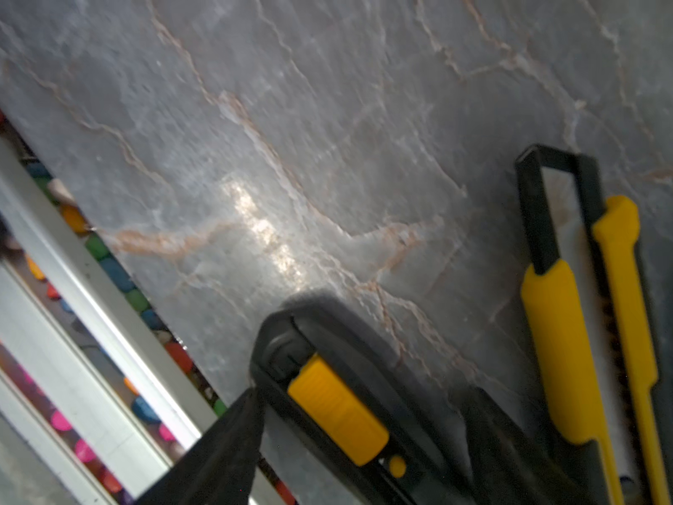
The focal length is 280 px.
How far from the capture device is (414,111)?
82mm

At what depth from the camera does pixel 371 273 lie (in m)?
0.09

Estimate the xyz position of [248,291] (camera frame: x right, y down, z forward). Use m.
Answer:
(-0.028, 0.012, 0.096)

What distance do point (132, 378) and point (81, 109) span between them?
8.5 centimetres

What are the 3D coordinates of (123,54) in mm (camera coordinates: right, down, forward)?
(-64, -56, 90)

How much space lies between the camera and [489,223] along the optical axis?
0.08 metres

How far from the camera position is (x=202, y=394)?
117mm

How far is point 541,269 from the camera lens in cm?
7.3

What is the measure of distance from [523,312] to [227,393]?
0.10m

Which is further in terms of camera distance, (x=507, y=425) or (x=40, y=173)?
(x=40, y=173)

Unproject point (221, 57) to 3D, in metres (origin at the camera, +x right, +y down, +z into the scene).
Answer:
(-0.034, -0.054, 0.087)

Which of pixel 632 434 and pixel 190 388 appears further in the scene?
pixel 190 388

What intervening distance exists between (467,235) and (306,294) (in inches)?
2.15

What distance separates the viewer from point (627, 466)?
0.08 meters

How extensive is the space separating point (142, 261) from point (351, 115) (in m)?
0.08

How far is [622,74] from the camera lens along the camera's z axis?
0.07 metres

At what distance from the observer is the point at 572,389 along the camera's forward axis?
0.07 m

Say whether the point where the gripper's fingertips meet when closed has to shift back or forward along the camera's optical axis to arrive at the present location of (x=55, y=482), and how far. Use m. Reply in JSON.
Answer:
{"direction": "forward", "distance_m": 0.022}

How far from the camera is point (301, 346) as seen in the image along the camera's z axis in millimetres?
86

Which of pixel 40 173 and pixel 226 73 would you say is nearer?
pixel 226 73

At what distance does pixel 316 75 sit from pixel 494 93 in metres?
0.05

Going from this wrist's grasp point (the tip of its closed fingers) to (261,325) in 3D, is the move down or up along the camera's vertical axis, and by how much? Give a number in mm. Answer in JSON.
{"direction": "up", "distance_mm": 26}

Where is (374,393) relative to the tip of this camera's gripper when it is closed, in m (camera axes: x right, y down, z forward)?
(0.003, -0.007, -0.007)

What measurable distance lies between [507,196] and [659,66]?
0.176ft

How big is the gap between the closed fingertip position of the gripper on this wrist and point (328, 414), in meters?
0.02
